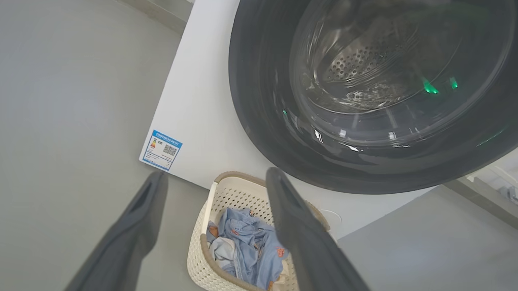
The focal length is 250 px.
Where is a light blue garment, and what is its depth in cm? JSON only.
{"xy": [261, 251], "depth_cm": 47.9}
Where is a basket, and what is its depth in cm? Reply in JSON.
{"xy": [238, 190], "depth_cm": 54.1}
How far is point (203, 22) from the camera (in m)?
0.353
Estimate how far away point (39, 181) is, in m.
0.450
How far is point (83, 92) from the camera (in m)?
0.633
